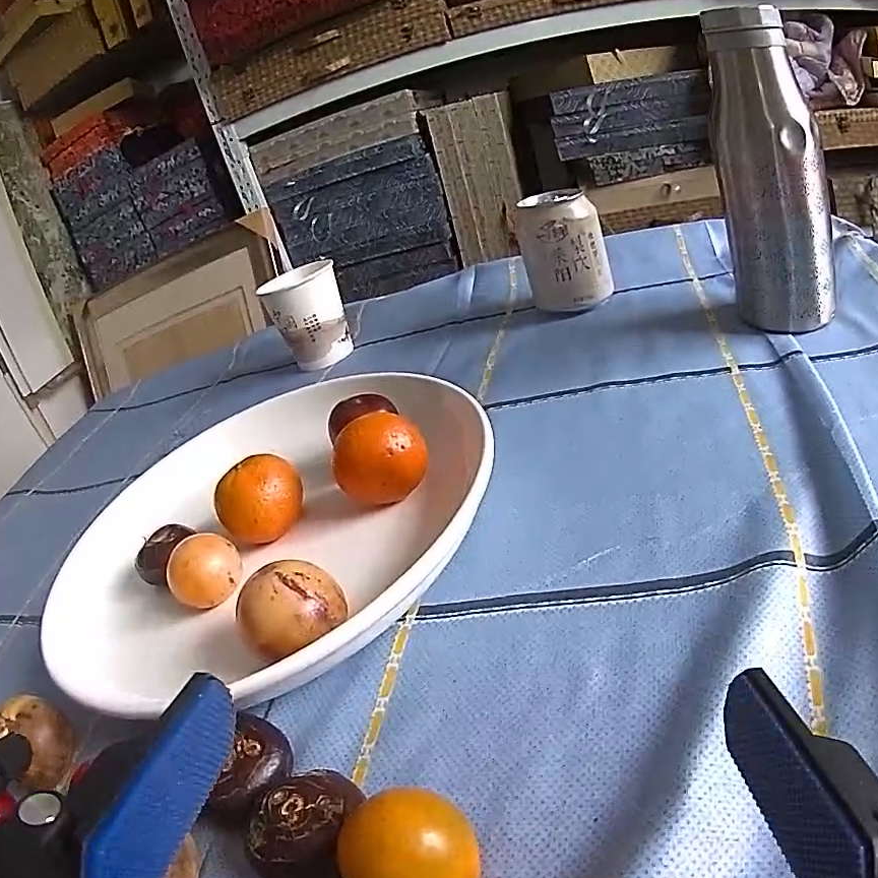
which one is more distant the paper cup @ <300, 303> or the white plate @ <119, 642> The paper cup
which one is more distant the silver bottle @ <762, 128> or the dark purple fruit @ <300, 816> The silver bottle
what depth is the big orange @ <378, 458> at
A rough figure will do. 293 mm
Planning a pinch grasp on the big orange @ <378, 458>: how wide is it? A rough figure will do. 46 mm
dist the dark purple fruit @ <300, 816> to the paper cup @ <300, 303>? A rough figure will do. 430 mm
